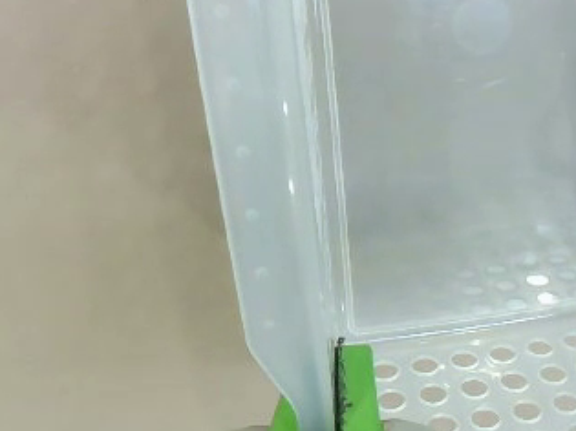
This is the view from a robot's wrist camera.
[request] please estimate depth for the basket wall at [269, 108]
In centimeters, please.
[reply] 9.0 centimeters
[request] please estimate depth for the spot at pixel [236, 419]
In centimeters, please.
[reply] 22.3 centimeters
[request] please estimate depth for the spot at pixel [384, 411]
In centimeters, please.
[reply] 18.0 centimeters
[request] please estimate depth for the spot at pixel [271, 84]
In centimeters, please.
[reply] 8.9 centimeters
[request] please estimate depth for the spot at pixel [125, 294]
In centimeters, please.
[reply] 19.7 centimeters
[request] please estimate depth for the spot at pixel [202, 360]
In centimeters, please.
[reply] 21.0 centimeters
